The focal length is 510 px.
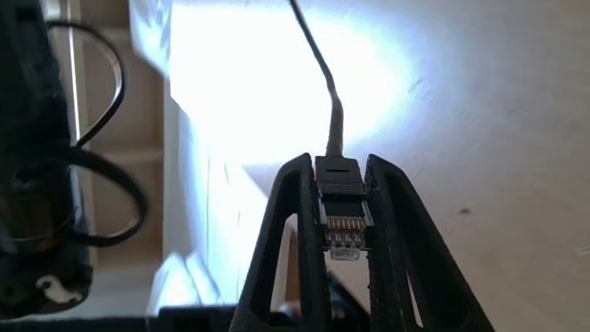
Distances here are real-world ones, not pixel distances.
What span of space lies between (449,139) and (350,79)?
0.136 metres

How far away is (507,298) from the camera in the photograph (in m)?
0.324

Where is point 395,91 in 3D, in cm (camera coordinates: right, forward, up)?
(7.9, 40.8, 5.9)

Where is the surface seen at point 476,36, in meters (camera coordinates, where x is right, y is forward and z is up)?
(0.115, 0.326, 0.082)

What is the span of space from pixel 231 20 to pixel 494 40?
468mm

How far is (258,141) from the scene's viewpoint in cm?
66.9

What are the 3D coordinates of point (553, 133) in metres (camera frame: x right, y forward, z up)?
(0.144, 0.283, 0.018)

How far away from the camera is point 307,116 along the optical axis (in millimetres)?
540

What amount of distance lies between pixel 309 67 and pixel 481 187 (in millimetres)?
243

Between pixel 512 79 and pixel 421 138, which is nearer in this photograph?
pixel 512 79

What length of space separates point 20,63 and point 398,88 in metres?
0.268

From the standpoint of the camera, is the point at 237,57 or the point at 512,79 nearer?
the point at 512,79

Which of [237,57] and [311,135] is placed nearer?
[311,135]

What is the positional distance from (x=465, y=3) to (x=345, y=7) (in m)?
0.147

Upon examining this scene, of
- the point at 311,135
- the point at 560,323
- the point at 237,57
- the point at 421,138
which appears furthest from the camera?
the point at 237,57

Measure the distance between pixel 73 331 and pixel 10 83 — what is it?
0.326 m

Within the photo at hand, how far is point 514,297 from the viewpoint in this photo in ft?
1.043

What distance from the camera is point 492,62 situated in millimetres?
317

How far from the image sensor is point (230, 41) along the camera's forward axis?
729 millimetres

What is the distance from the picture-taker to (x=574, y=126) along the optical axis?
271 mm

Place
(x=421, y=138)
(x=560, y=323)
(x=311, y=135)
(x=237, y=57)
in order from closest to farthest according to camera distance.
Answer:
(x=560, y=323) → (x=421, y=138) → (x=311, y=135) → (x=237, y=57)

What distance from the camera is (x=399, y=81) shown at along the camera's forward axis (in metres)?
0.403

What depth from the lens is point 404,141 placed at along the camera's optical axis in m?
0.404
